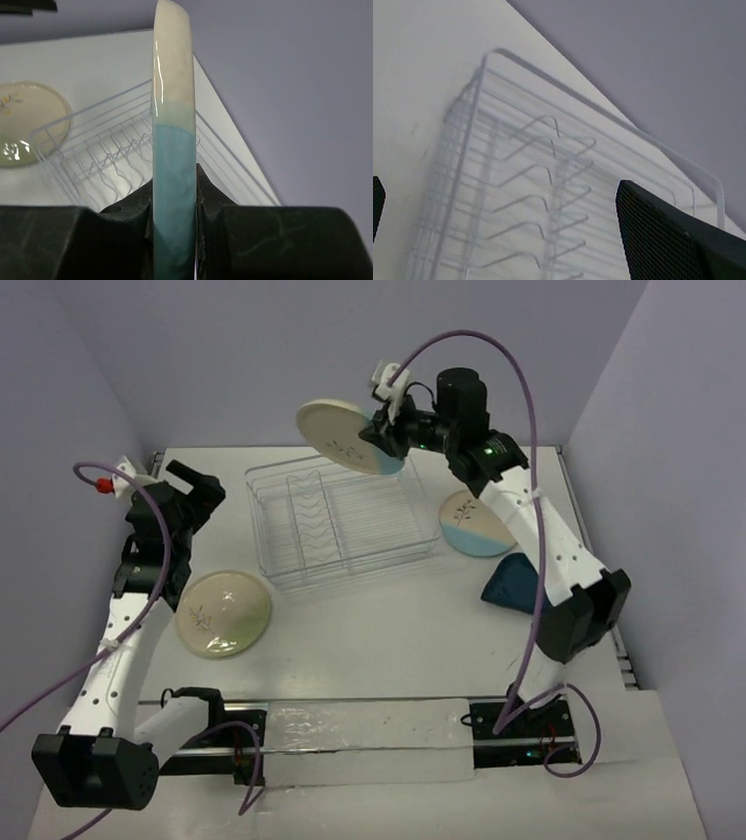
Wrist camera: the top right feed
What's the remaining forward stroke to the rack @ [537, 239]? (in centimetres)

13.9 centimetres more.

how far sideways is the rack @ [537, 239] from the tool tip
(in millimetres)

Approximately 32 millimetres right.

